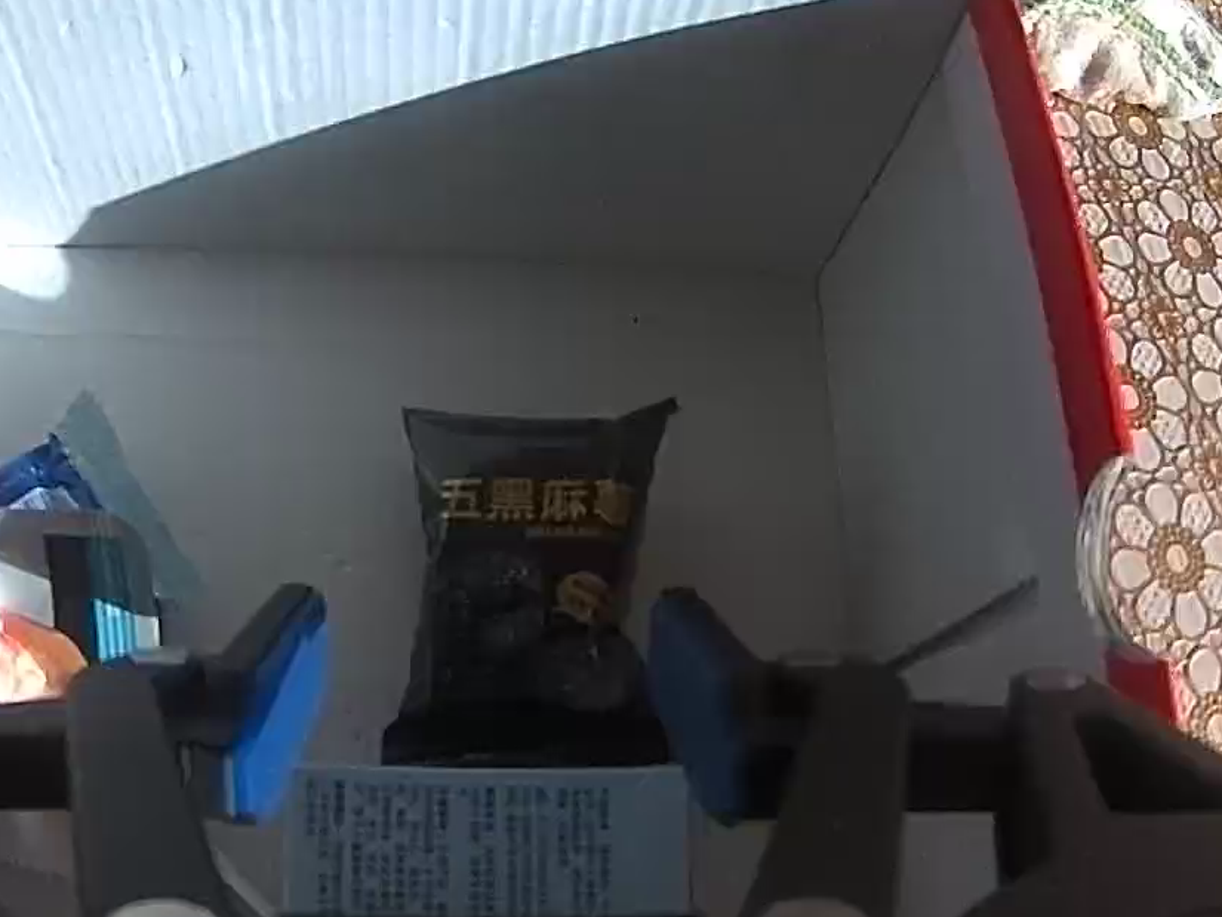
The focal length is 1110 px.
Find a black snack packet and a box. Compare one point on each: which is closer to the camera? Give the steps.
Black snack packet: pixel (520, 662), depth ≈ 19.2 cm
Box: pixel (265, 160), depth ≈ 22.7 cm
Depths: 19.2 < 22.7
Answer: black snack packet
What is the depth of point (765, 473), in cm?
24.1
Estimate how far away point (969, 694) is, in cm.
16.7
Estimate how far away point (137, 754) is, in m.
0.08
